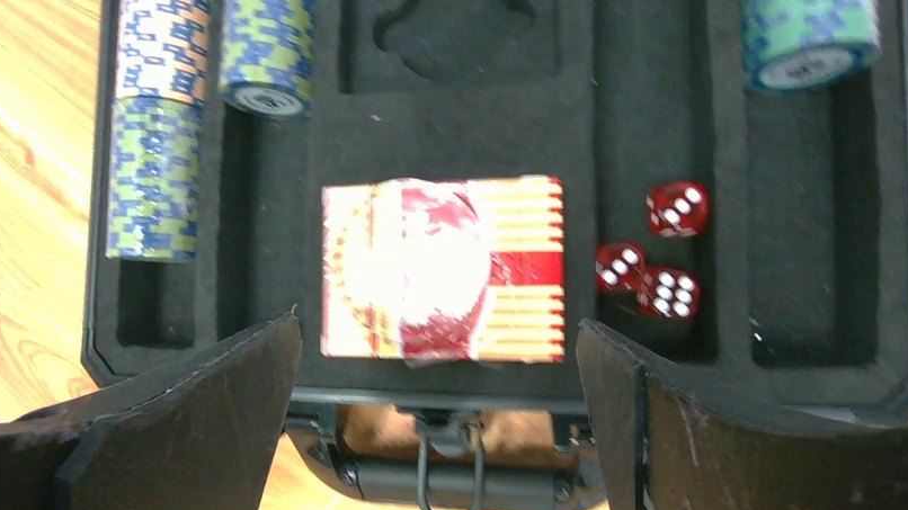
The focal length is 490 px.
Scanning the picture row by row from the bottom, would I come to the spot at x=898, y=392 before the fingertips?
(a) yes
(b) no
(a)
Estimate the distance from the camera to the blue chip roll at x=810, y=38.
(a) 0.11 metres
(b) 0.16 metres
(b)
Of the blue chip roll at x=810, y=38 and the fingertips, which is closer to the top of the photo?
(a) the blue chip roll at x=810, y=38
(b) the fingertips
(a)
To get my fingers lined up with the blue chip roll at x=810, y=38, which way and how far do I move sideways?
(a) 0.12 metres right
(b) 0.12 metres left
(a)
